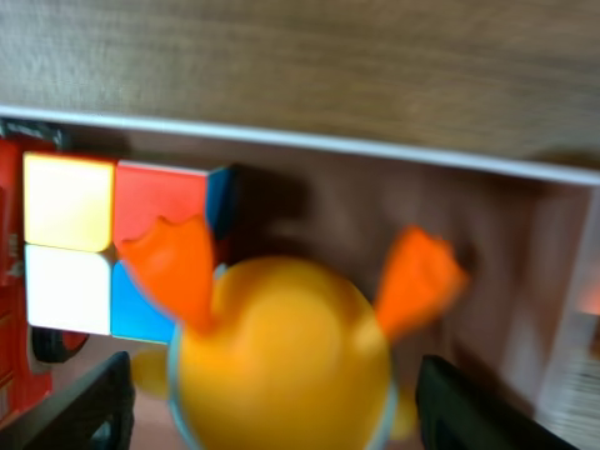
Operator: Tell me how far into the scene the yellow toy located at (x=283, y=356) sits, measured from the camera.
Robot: 4.0 inches
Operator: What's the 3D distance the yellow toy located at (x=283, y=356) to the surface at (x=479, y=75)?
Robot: 4.7 inches
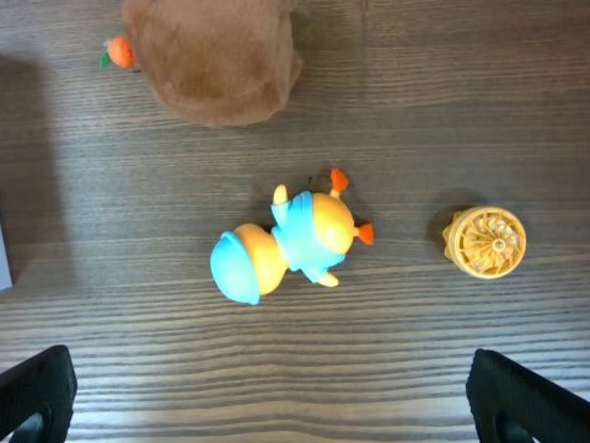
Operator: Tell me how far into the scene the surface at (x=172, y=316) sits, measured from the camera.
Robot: 12.1 inches
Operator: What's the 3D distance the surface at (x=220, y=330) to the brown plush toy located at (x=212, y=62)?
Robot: 7.8 inches
